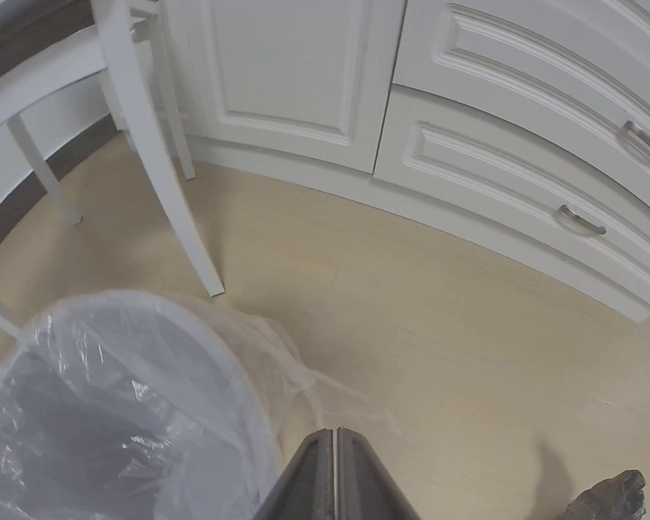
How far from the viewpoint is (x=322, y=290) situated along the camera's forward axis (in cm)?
44.2

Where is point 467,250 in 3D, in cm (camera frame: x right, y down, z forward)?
(30.0, -2.5, 51.9)

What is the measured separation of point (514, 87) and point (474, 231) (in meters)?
0.293

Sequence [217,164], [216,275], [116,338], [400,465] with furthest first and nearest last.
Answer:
[217,164] → [216,275] → [400,465] → [116,338]

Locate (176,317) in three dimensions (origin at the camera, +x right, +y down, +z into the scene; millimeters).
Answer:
(-81, 29, 131)

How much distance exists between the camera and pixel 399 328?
403mm

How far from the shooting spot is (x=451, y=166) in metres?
0.432

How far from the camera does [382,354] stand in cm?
37.5

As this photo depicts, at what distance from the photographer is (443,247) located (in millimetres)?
521

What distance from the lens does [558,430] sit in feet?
0.940

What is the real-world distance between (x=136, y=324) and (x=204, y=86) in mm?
554

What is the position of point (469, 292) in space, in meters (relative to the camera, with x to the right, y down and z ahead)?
(0.271, 0.055, 0.454)

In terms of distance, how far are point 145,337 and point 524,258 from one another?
652 millimetres

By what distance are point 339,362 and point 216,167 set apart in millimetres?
581

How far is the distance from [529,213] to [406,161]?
0.814ft

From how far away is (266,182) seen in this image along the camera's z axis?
0.624 m

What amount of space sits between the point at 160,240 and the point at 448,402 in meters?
0.603

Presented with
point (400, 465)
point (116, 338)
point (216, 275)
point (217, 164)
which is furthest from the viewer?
point (217, 164)

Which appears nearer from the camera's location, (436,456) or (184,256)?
(436,456)

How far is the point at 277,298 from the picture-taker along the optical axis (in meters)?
0.427

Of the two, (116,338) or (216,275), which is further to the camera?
(216,275)

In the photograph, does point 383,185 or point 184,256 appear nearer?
point 184,256

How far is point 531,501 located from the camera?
22.2 cm
